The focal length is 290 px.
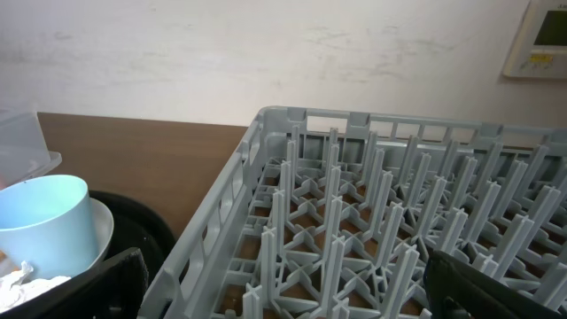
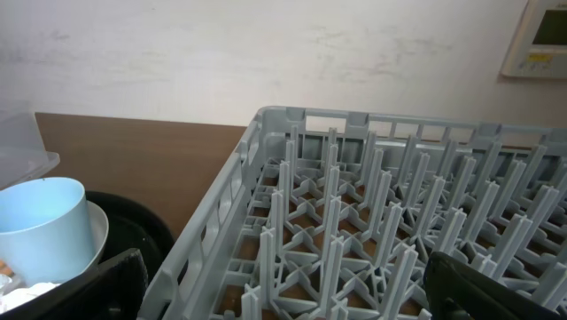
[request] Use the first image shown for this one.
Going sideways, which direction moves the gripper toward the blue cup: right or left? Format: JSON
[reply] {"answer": "left"}
